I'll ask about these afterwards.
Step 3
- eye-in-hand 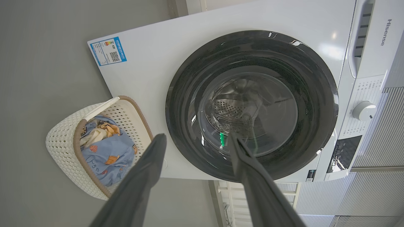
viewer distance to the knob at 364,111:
39.0 centimeters
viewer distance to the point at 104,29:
51.6 centimeters
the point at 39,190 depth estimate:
32.3 centimeters
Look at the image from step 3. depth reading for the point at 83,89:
44.1 centimeters
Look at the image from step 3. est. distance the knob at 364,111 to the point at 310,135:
15.3 centimeters
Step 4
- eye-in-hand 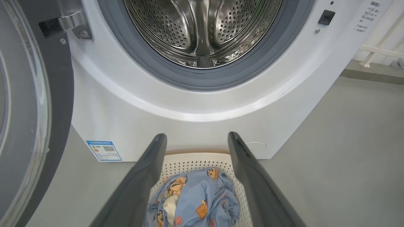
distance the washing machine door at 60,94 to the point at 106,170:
35.6 centimeters
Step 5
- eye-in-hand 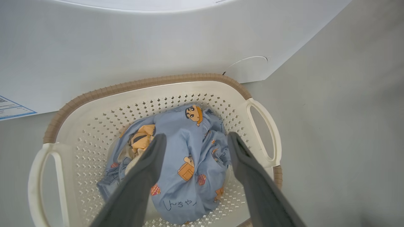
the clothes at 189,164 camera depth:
23.9 centimeters
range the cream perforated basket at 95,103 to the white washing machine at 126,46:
8.6 centimeters
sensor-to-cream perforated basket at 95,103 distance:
20.1 centimeters
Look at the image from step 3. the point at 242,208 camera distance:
179.7 centimeters
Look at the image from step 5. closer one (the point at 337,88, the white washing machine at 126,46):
the white washing machine at 126,46
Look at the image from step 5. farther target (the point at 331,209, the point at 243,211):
the point at 331,209
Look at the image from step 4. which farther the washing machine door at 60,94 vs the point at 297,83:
the point at 297,83
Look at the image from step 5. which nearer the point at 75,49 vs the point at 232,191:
the point at 75,49
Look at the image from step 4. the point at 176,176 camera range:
42.3 centimeters
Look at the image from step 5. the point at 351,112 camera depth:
50.9 centimeters
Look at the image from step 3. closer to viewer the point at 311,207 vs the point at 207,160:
the point at 207,160
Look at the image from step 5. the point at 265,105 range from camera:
42.3 centimeters
